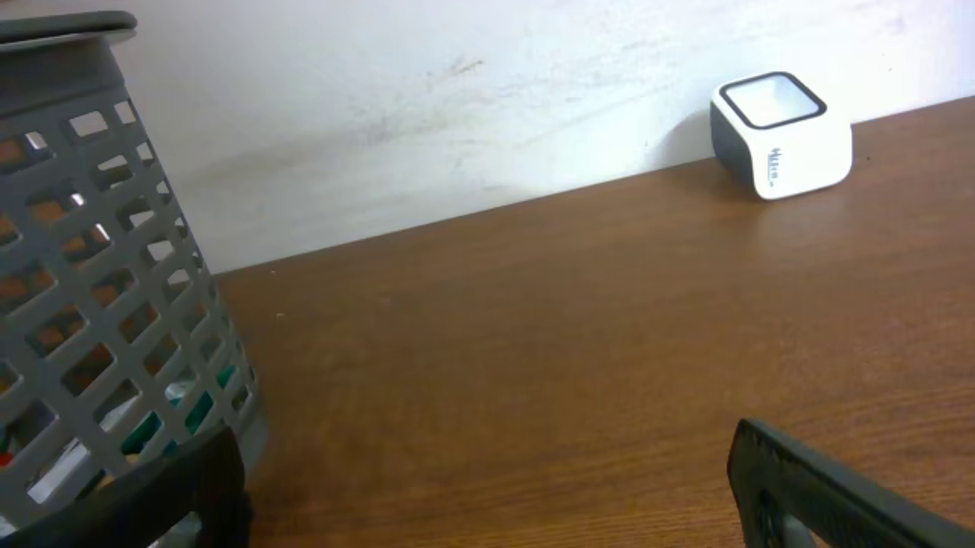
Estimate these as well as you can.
Operator: How far is the grey basket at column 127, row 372 displaced sideways from the gripper fingers? Use centimetres.
Robot: left: 18.0
Operator: how far till the fingertips are even with the grey basket
Use centimetres. Digits only.
Robot: 12.6
